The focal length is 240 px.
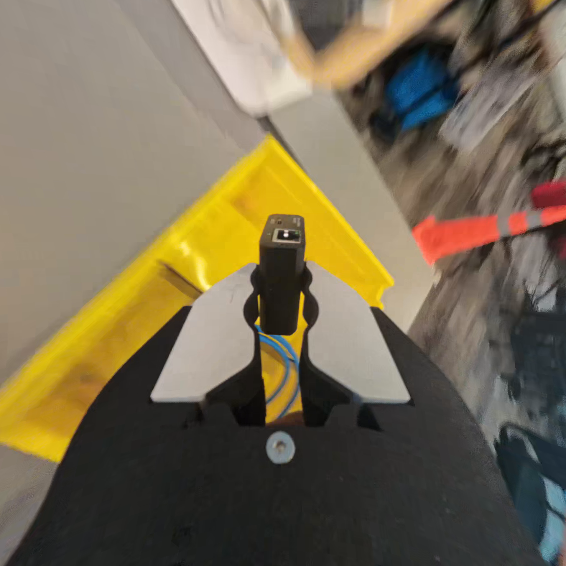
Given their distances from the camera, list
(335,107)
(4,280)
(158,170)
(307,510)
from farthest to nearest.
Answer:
1. (335,107)
2. (158,170)
3. (4,280)
4. (307,510)

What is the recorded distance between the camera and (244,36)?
319mm

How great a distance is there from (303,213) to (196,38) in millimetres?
258

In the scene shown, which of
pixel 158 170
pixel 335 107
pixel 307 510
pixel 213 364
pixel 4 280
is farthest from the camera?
pixel 335 107

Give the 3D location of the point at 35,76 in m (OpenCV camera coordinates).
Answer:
(-0.223, -0.186, 0.214)

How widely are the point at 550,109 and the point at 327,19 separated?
20.675 feet

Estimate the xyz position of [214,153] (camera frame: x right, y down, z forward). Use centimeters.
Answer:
(-8.5, -16.0, 29.4)

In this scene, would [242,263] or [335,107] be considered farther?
[335,107]

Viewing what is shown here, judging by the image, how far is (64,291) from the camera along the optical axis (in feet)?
0.698

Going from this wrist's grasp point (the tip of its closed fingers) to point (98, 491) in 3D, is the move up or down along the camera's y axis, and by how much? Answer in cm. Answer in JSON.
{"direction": "down", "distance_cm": 4.8}

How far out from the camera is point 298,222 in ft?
0.401

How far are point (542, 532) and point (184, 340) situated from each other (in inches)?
86.51

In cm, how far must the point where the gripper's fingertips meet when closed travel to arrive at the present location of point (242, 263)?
16.5

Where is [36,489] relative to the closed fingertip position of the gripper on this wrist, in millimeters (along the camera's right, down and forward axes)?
(-201, 180, 52)

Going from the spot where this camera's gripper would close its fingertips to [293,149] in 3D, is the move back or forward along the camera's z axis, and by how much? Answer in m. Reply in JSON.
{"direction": "forward", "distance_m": 0.214}

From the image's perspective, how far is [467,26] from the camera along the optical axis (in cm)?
244.9

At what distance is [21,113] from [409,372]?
1.133 ft

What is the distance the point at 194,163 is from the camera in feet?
0.920

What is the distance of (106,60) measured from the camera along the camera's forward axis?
0.799 feet

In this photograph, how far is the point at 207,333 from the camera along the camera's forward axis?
81mm

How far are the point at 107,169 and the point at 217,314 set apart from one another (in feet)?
0.799

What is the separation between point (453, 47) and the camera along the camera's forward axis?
148.5 cm

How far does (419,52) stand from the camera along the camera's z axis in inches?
56.02

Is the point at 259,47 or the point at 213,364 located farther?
the point at 259,47

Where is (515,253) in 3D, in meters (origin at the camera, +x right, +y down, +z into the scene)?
(2.559, -0.323, 2.614)

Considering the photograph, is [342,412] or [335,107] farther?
[335,107]

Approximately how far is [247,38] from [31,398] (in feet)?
1.475
